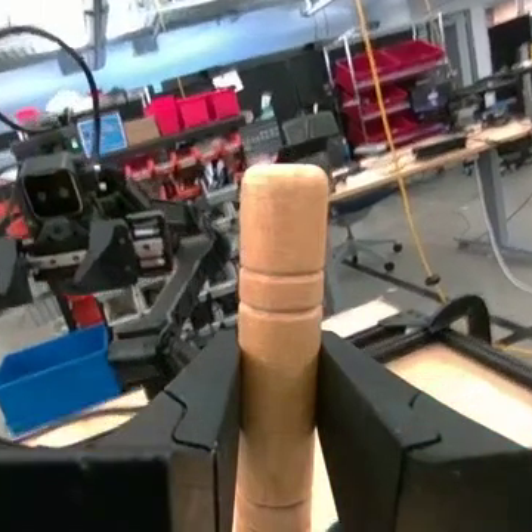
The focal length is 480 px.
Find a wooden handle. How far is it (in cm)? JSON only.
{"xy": [284, 189], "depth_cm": 8.2}
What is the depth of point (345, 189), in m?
2.236
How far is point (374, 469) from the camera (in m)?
0.066
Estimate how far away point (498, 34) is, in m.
4.755
